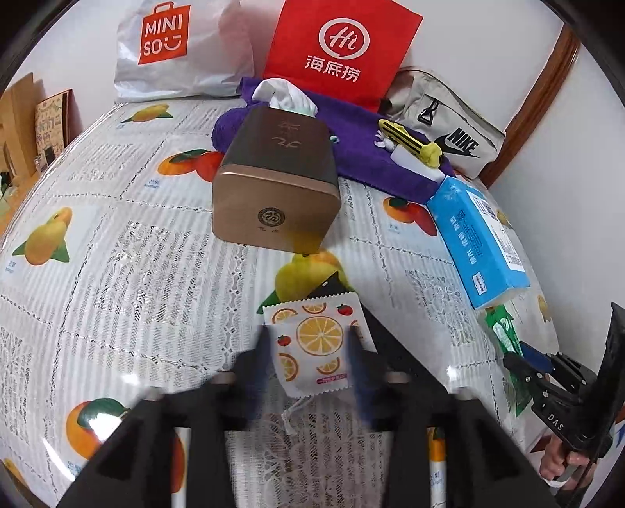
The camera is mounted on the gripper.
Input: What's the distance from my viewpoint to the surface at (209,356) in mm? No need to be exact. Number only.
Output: 124
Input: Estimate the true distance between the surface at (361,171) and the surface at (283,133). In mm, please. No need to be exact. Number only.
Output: 121
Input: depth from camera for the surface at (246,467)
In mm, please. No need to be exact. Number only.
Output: 96
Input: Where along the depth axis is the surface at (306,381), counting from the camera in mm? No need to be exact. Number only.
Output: 124
